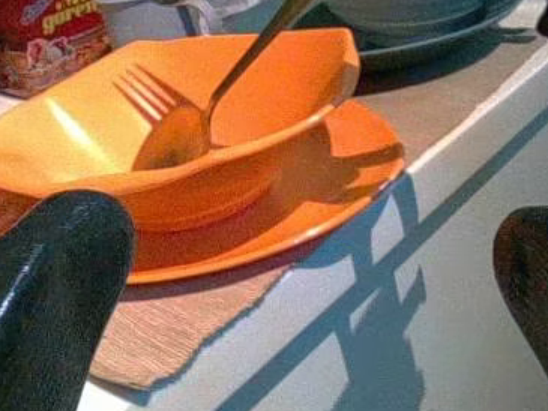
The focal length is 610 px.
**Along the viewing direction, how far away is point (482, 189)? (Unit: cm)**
40.7 centimetres or so.

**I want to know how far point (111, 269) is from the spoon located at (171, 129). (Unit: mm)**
Around 272 millimetres.

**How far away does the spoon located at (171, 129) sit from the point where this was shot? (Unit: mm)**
Maybe 357 millimetres.

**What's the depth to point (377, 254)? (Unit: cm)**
30.8 centimetres.

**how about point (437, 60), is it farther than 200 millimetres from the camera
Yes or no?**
yes

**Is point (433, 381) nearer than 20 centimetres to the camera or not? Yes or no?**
no

